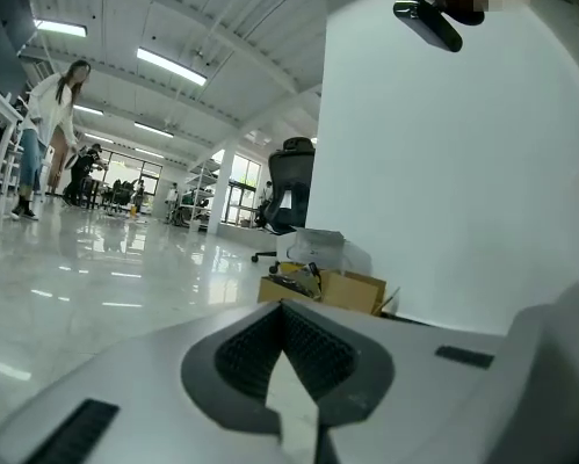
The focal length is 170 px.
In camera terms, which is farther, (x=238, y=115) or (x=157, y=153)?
(x=157, y=153)

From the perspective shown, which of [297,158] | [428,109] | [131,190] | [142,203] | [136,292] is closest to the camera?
[428,109]

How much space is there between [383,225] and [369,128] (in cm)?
46.9

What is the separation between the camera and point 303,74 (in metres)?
2.24

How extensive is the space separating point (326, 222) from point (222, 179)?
3881mm

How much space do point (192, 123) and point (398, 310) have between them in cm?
563.6

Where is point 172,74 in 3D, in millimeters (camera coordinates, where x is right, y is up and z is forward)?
(-2334, 3064, 2228)

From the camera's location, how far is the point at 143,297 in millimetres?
665

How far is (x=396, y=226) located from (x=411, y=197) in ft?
0.41

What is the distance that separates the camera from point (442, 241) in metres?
0.50

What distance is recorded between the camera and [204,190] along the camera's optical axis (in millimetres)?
4288

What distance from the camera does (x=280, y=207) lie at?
1634 mm

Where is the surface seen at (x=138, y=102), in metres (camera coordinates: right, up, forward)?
(-3.897, 3.224, 2.866)

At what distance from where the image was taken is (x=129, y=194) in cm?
351.4

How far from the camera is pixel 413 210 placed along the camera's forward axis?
57.2cm

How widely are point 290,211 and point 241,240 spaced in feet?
7.11

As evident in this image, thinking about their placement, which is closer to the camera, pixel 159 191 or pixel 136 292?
pixel 136 292

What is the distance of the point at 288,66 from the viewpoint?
2106mm

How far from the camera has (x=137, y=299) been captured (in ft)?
2.05

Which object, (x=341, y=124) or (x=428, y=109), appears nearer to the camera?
(x=428, y=109)

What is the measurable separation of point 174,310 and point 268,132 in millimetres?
4591

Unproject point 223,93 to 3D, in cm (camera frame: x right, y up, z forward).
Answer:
(-137.5, 286.1, 283.0)

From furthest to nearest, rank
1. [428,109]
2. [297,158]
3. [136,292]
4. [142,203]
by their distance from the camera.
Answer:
1. [142,203]
2. [297,158]
3. [136,292]
4. [428,109]
